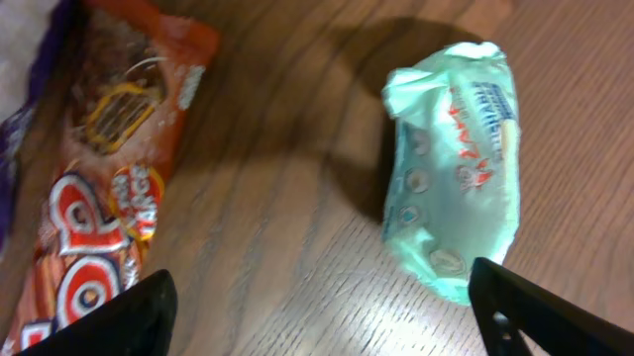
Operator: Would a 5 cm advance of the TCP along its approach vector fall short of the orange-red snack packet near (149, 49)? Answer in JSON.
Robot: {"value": true}
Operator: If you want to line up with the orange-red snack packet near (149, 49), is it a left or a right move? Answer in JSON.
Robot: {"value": "left"}
